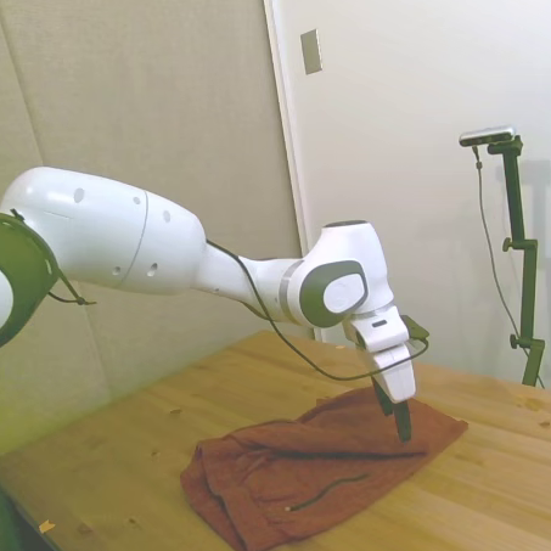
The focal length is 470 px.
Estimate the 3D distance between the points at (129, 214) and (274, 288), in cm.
24.5
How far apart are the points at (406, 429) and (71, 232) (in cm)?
53.7
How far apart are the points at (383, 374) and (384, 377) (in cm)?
0.5
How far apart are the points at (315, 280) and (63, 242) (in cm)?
28.8
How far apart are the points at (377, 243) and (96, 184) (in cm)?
37.4
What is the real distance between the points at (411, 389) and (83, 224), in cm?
45.6
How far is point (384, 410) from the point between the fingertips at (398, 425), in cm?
4.2
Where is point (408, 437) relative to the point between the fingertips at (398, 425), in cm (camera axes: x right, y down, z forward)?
0.9, 0.4, -4.7
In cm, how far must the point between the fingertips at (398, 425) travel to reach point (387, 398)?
5.0
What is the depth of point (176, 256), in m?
0.48
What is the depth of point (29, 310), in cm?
37.5
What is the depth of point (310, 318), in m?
0.62
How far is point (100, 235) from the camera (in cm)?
43.8
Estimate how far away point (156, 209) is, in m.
0.47
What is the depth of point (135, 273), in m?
0.47
